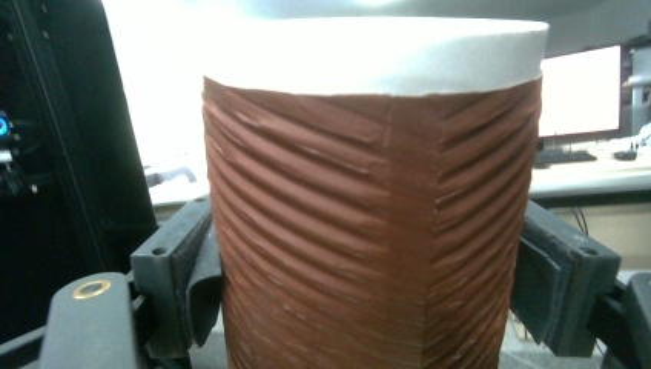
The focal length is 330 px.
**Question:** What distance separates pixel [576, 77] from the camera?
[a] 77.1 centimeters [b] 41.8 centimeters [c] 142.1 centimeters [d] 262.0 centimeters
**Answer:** c

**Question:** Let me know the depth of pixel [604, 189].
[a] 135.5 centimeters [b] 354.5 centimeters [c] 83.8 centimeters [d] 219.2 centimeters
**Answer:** c

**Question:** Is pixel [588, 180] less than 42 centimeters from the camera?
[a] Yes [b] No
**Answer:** b

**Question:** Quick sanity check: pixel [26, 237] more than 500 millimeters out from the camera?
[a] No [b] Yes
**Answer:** b

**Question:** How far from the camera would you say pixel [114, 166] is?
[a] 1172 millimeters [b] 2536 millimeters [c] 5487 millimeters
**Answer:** a

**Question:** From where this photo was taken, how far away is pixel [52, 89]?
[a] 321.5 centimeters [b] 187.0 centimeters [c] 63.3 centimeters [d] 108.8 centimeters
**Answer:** d

